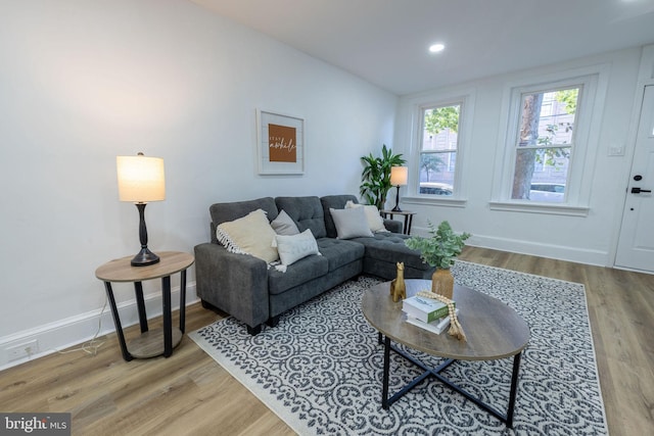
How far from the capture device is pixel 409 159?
16.9ft

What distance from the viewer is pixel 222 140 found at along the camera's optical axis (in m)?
2.61

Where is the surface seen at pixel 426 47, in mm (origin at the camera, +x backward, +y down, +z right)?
(-3096, -1904, 1111)

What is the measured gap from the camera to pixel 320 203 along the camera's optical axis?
10.8ft

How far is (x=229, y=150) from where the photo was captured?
8.76 ft

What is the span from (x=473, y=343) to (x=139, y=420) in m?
1.61

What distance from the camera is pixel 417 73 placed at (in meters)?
3.90

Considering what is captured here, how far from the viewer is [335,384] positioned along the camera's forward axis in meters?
1.55

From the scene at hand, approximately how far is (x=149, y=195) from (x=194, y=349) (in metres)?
1.06

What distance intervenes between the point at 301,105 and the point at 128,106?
1.79 meters

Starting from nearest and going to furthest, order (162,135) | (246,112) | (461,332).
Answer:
(461,332), (162,135), (246,112)

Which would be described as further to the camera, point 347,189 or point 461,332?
point 347,189

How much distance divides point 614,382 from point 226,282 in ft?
8.18

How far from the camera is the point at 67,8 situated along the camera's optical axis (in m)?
1.74

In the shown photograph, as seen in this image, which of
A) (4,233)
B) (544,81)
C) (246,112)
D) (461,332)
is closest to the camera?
(461,332)

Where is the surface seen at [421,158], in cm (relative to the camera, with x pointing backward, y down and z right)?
(-506, -108, 172)

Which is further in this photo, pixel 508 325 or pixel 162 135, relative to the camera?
pixel 162 135

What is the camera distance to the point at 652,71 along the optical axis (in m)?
3.11

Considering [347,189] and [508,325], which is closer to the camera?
[508,325]

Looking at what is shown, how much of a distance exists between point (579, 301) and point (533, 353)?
1.24m

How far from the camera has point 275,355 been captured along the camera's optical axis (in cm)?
179

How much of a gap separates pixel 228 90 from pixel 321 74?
137cm

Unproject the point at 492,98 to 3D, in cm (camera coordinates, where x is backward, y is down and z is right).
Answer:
(-413, -178, 246)
